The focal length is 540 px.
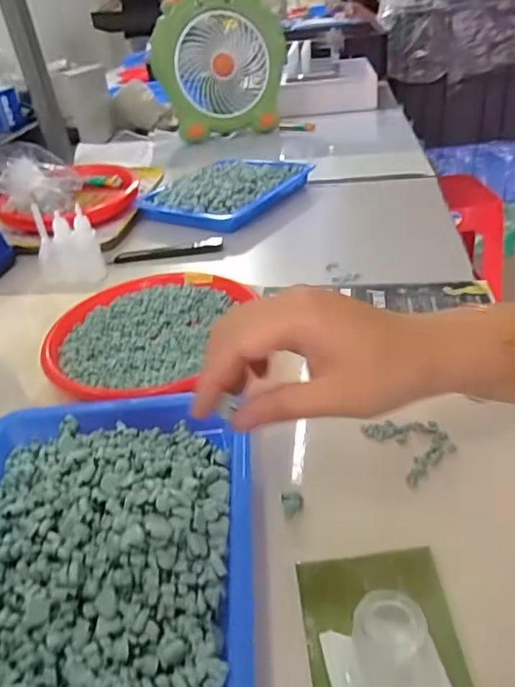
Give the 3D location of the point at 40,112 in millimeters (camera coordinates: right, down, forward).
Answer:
(-371, -394, 928)

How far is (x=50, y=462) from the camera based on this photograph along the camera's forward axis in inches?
13.01

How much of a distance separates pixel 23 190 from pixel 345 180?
0.44m

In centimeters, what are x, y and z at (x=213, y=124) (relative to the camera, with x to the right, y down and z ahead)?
(-9.1, -45.1, 111.9)

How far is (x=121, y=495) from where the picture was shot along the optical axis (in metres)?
0.29

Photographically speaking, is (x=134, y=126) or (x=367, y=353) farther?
(x=134, y=126)

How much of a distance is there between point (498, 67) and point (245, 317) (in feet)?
7.42

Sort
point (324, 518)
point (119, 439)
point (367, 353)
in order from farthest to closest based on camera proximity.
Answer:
point (119, 439), point (324, 518), point (367, 353)

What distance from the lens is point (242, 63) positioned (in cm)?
108.6

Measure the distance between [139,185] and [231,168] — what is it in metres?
0.16

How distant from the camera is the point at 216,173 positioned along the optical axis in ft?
2.33

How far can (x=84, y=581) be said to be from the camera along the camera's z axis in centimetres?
25.4

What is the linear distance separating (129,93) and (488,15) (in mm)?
1456

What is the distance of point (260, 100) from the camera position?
3.679ft

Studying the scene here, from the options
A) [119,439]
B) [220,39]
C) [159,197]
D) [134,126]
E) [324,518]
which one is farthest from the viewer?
[134,126]

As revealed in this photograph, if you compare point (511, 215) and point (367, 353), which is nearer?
point (367, 353)

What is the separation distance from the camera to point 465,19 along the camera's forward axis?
1.95 metres

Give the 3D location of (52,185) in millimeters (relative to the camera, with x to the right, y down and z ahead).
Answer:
(-266, -204, 702)

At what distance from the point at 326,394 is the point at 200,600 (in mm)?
111

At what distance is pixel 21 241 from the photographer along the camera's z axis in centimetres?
69.7

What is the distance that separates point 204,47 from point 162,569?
1049 millimetres

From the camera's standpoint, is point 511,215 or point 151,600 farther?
point 511,215

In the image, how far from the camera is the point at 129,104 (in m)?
1.25
